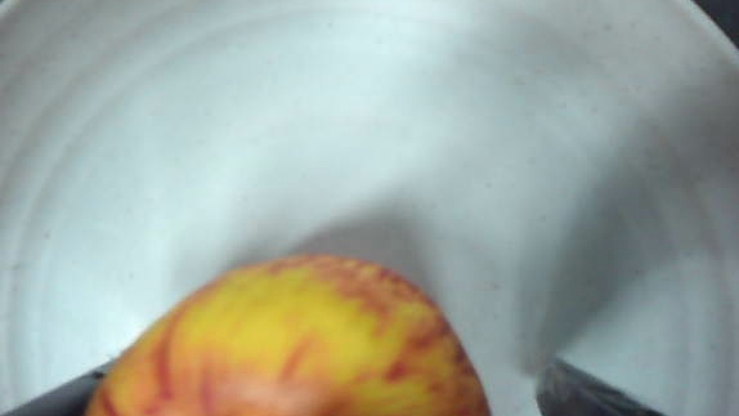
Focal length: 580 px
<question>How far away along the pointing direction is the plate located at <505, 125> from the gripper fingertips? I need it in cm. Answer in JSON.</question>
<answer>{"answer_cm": 1.1}</answer>
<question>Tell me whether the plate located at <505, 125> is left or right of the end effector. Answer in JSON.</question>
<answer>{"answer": "right"}</answer>
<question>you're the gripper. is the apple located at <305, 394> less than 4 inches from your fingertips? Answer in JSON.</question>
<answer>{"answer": true}</answer>
